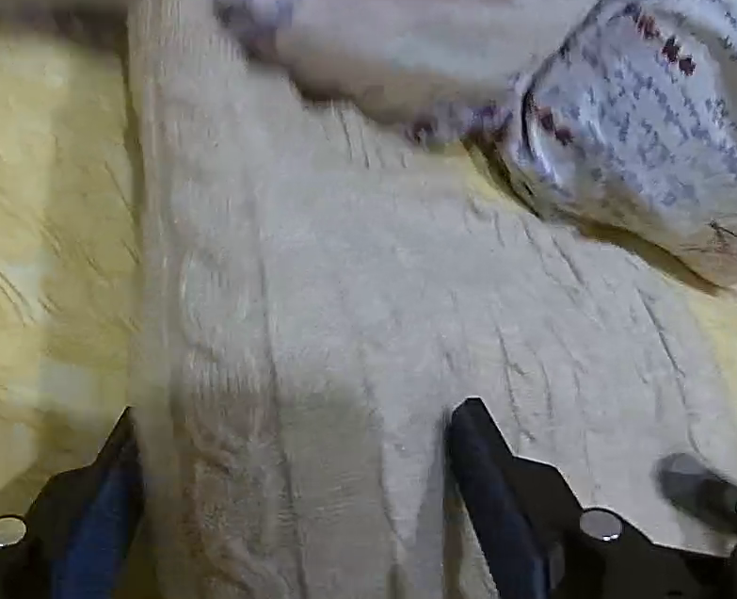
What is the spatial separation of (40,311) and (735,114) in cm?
29.4

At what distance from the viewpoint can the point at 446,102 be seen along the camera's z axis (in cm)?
20.1

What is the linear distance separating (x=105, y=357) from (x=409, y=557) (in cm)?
8.2

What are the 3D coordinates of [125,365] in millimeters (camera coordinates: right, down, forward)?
(-57, 16, 128)

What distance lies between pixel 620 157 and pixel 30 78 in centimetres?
23.2

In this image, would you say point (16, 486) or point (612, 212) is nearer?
point (16, 486)

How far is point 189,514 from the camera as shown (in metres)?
0.088

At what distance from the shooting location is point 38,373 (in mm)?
114

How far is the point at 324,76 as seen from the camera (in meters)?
0.161

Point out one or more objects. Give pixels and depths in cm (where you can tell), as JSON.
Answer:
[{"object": "cream cable-knit sweater", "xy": [309, 314]}, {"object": "floral duvet", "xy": [732, 78], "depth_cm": 21.5}]

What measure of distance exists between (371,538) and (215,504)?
0.115 feet

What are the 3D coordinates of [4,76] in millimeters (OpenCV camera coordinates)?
(-98, -60, 127)

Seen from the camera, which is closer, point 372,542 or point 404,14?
point 372,542

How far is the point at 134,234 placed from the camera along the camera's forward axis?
0.140 m

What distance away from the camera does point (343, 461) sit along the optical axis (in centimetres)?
11.3

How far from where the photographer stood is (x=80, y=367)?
121 mm

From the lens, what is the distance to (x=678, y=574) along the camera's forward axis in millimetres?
72

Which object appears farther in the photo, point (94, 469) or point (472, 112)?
point (472, 112)
